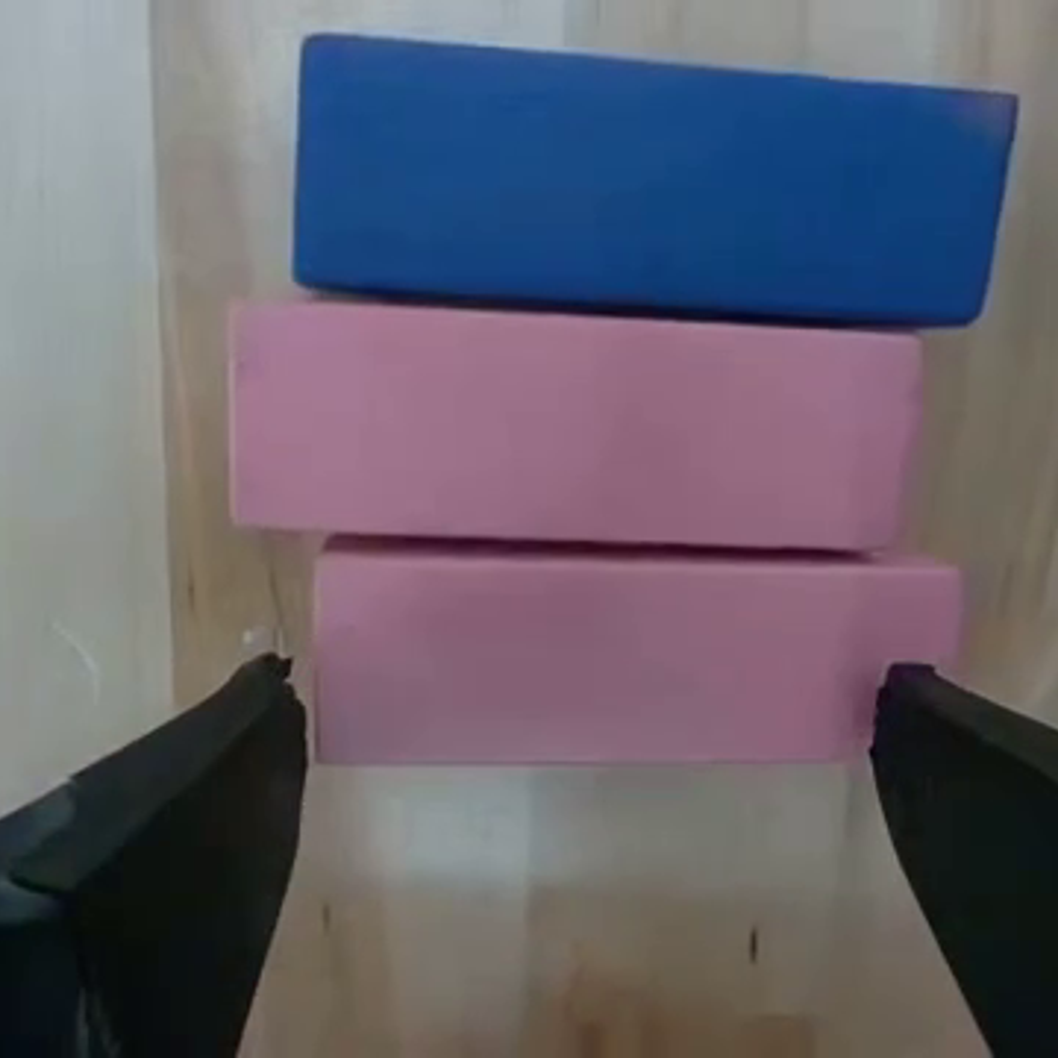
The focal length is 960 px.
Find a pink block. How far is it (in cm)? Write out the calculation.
Pixel: (430, 421)
Edge pixels: (234, 412), (909, 447)
Span in the image = √((909 − 234)² + (447 − 412)²) = 676 px
Real span ≈ 7.3 cm
Distance from the camera = focal length × real span ÷ span in the image = 960 × 7.3 ÷ 676 = 10.4 cm
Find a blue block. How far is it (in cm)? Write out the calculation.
Pixel: (521, 177)
Edge pixels: (297, 160), (997, 216)
Span in the image = √((997 − 297)² + (216 − 160)²) = 702 px
Real span ≈ 7.3 cm
Distance from the camera = focal length × real span ÷ span in the image = 960 × 7.3 ÷ 702 = 10.0 cm
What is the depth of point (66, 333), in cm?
10.8
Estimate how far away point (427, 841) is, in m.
0.13
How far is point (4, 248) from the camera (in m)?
0.11
